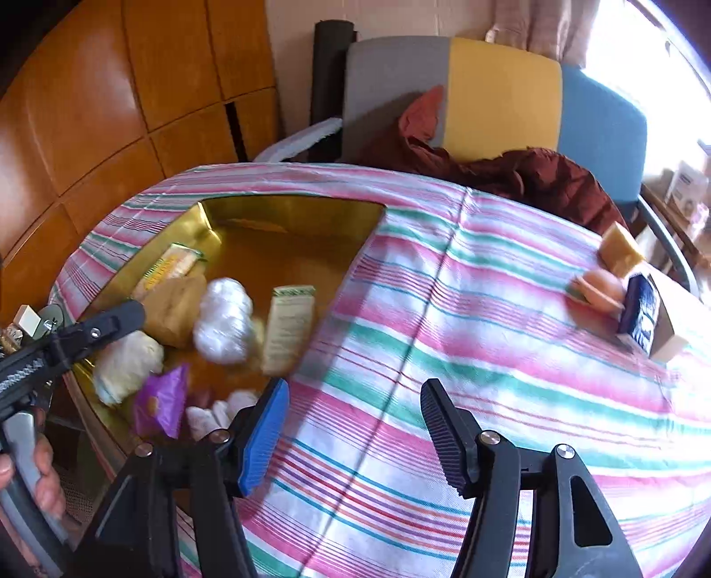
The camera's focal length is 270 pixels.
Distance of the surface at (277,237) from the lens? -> 31.2 centimetres
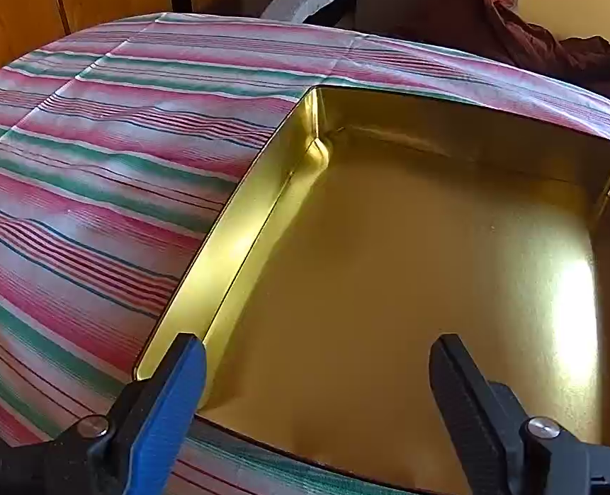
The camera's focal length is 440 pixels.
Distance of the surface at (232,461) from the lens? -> 20.2 centimetres
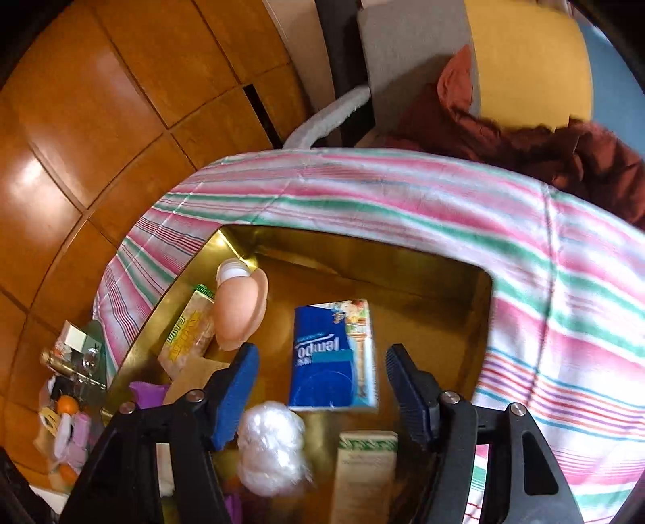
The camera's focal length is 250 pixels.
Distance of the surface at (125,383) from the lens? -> 19.0 centimetres
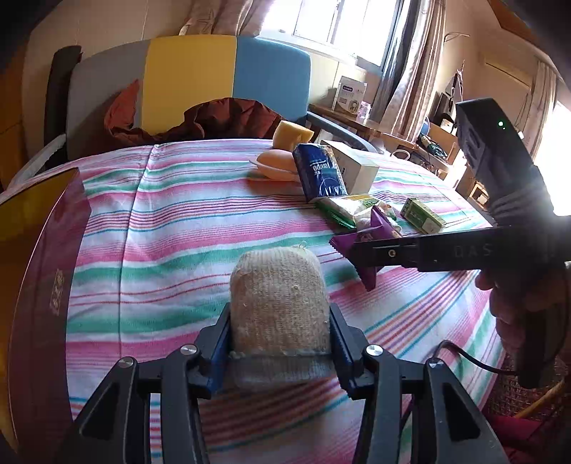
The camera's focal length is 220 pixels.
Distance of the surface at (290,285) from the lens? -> 9.7 centimetres
